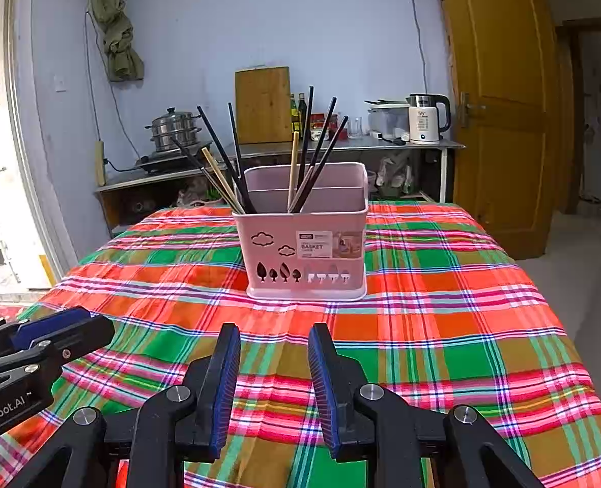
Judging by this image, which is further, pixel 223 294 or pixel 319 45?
pixel 319 45

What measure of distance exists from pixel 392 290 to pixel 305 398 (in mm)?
182

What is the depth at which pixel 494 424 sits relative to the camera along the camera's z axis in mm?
184

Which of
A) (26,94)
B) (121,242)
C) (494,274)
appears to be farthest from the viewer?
(26,94)

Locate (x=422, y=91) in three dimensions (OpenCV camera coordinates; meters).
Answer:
(0.752, -0.915, 1.630)

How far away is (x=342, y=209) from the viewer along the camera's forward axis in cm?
36.1

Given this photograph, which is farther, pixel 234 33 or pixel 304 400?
pixel 234 33

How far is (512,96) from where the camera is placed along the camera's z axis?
1.281 m

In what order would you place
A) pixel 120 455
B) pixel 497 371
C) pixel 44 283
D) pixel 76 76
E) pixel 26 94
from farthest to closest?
pixel 44 283 > pixel 76 76 > pixel 26 94 > pixel 497 371 > pixel 120 455

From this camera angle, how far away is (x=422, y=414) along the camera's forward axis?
0.231 ft

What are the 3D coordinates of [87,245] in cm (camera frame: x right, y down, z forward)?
(-106.5, 0.1, 131.2)

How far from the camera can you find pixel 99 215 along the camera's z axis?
139.6 cm

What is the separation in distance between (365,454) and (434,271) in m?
0.367

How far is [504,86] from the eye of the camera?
126.3cm

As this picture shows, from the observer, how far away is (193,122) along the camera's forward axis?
1479 millimetres

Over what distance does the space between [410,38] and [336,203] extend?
174.9 cm

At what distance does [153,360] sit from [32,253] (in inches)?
64.04

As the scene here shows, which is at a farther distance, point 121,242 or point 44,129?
point 44,129

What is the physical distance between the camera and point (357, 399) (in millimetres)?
76

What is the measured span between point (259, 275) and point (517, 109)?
1.762 m

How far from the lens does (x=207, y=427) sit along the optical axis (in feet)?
0.211

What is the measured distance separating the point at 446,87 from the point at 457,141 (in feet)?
1.625

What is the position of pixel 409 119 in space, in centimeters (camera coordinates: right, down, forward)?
(53.0, -59.4, 135.0)
